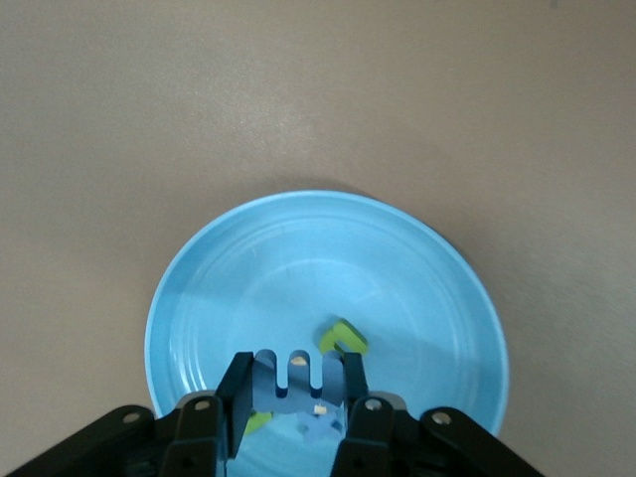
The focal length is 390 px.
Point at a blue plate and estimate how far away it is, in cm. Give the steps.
Location: (290, 262)
Endpoints: (154, 298), (496, 316)
Size in pixels = √((496 − 154)² + (316 − 298)²) = 342 px
True size ≈ 18.3 cm
Distance = focal length × true size / size in pixels = 390 × 18.3 / 342 = 20.9 cm
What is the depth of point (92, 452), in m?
0.09
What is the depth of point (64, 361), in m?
0.26
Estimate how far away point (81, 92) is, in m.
0.23
